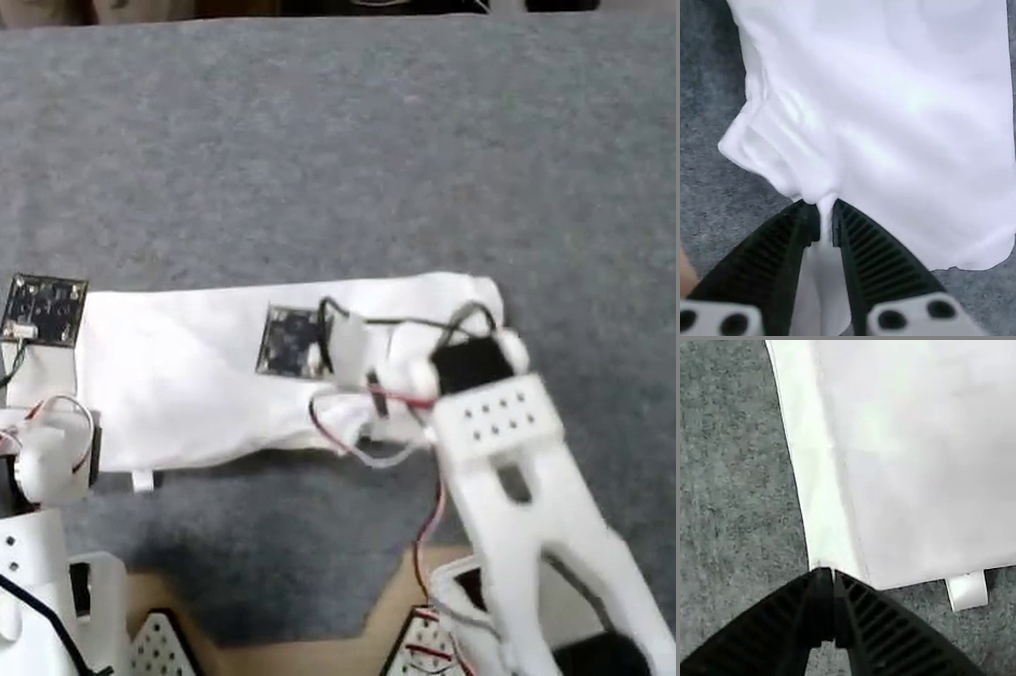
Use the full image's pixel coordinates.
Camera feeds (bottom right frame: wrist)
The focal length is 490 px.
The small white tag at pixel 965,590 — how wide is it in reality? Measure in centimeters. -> around 1.5 cm
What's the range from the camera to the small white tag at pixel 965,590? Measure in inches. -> around 7.4 in
